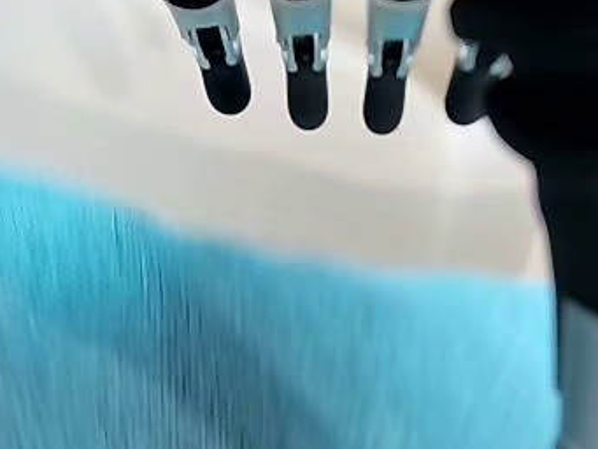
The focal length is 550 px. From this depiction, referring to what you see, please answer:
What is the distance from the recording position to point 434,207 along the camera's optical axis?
1.248ft

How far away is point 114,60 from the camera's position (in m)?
0.270

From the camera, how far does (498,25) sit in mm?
54

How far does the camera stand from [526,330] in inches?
8.65

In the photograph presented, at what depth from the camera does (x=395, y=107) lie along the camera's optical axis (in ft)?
0.544

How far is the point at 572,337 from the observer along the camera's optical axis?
0.189 feet

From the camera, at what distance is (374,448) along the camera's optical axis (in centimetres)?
16.7

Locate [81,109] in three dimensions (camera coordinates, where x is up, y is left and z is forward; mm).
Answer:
(53, 97, 268)

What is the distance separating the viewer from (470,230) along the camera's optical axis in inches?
15.88

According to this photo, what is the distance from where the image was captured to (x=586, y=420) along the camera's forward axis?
5.9 cm

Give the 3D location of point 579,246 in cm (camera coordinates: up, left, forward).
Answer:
(-0.2, -2.9, 5.3)
